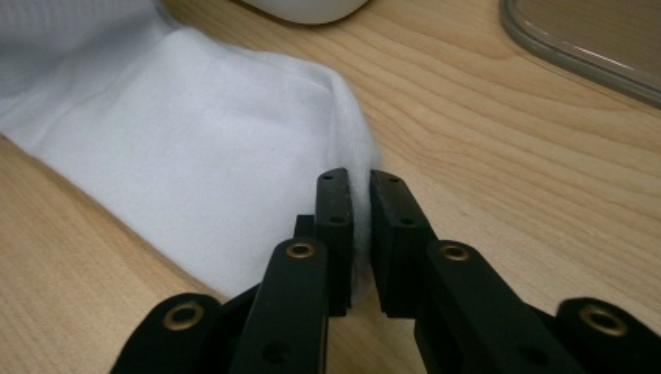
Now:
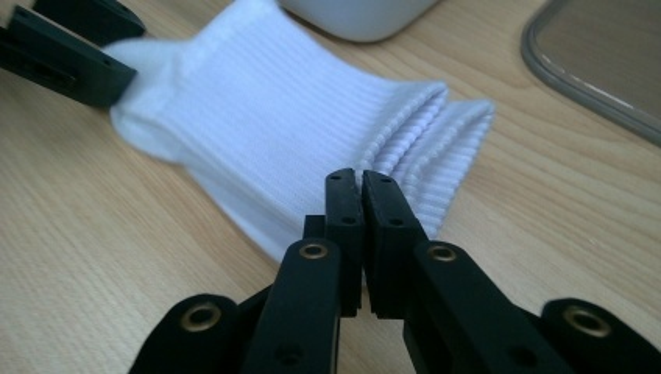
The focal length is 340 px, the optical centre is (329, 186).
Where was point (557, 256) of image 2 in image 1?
[546, 252]
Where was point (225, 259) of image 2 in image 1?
[156, 281]
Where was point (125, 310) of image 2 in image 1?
[39, 349]
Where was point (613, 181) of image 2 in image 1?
[613, 157]
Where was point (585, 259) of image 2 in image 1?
[581, 253]
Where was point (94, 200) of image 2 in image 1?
[16, 224]
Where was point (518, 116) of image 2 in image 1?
[497, 90]
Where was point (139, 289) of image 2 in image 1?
[58, 322]
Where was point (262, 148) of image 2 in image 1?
[201, 152]
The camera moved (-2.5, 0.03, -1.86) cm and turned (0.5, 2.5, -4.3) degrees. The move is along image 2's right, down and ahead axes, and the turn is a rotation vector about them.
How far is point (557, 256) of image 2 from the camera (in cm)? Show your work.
Same point in image 1: (546, 252)
Lens distortion: small
Without the rotation = (546, 252) rotated by (-0.5, -2.5, 4.3) degrees = (521, 268)
Parallax in x = 521 - 557 = -36 px
Pixels from centre = 521 - 329 = 192 px
Depth = (focal length × move right - pixels from centre × move ahead) / parallax = (340 × (-2.5) - 192 × (-1.86)) / (-36) = (-850 - (-357.12)) / (-36) = -492.88 / (-36) = 13.7 cm
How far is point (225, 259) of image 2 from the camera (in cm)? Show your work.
Same point in image 1: (156, 281)
Lens distortion: small
Without the rotation = (156, 281) rotated by (-0.5, -2.5, 4.3) degrees = (129, 272)
Parallax in x = 129 - 225 = -96 px
Pixels from centre = 129 - 329 = -200 px
Depth = (focal length × move right - pixels from centre × move ahead) / parallax = (340 × (-2.5) - (-200) × (-1.86)) / (-96) = (-850 - 372) / (-96) = -1222 / (-96) = 12.7 cm
